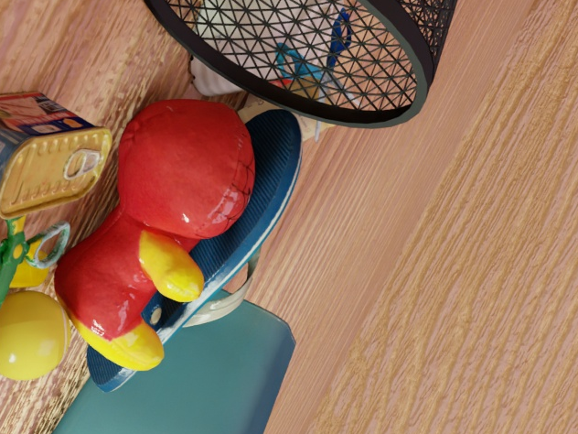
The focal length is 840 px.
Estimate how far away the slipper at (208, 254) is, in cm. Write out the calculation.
Opposite edges: (294, 116), (103, 391)
Real size parallel to the image plane ≈ 28.7 cm
Apparent size = √((294 - 103)² + (391 - 116)²) = 335 px
Distance from the camera = focal length · real size / apparent size = 840 · 28.7 / 335 = 72.0 cm
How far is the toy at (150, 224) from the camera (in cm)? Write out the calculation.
Opposite edges: (221, 104), (97, 352)
Real size parallel to the image plane ≈ 22.1 cm
Apparent size = √((221 - 97)² + (352 - 104)²) = 277 px
Distance from the camera = focal length · real size / apparent size = 840 · 22.1 / 277 = 67.0 cm
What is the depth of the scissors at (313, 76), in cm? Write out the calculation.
Opposite edges: (276, 44), (319, 136)
Real size parallel to the image plane ≈ 8.9 cm
Apparent size = √((319 - 276)² + (136 - 44)²) = 102 px
Distance from the camera = focal length · real size / apparent size = 840 · 8.9 / 102 = 73.3 cm
